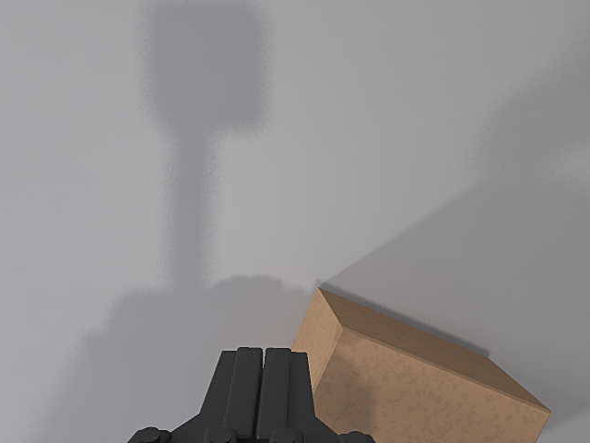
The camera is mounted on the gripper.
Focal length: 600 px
How far from the camera would you say the surface at (188,162) is, in cm? Format: JSON
Answer: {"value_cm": 21.3}
From the camera's point of view, which is nearer: the box at (407,381) or the surface at (291,131)? Format: JSON
Answer: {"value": "box at (407,381)"}
How far does the surface at (92,281) lie from the point of view of this shot, in cm? Format: JSON
Answer: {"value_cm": 21.5}
Which has the larger distance to the camera, the surface at (584,351) or the surface at (29,190)? Format: JSON
Answer: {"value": "surface at (584,351)"}
